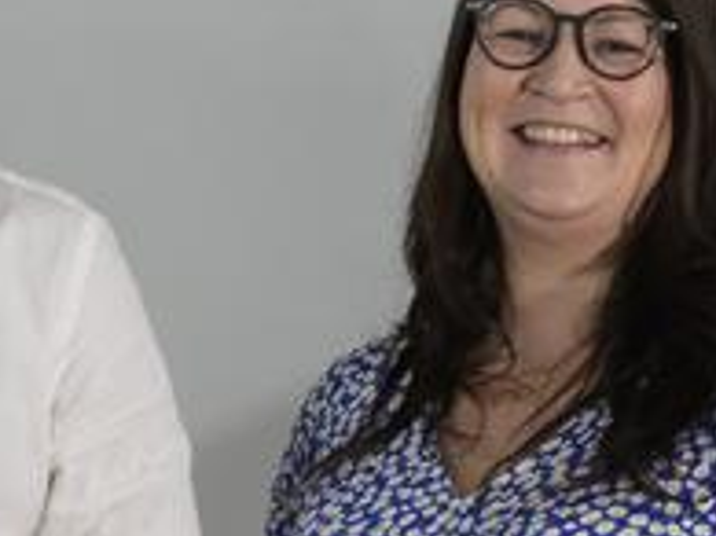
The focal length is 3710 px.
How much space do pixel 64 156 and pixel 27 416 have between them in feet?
3.25

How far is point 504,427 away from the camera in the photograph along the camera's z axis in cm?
300

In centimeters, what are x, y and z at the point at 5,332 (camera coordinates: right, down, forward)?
(-29, 5, 309)

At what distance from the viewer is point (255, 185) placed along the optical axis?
4.06 m

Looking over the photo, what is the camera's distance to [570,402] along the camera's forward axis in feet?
9.69

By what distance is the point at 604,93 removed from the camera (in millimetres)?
2969

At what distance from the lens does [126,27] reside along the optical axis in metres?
4.05

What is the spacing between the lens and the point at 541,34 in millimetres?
2988

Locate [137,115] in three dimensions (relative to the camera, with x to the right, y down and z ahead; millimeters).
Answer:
(-240, -166, 4048)

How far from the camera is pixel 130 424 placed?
3127 millimetres

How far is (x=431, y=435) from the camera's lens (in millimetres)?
3025

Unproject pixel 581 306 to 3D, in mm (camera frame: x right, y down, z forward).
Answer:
(179, 31, 3042)

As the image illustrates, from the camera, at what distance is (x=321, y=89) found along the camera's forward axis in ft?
13.4
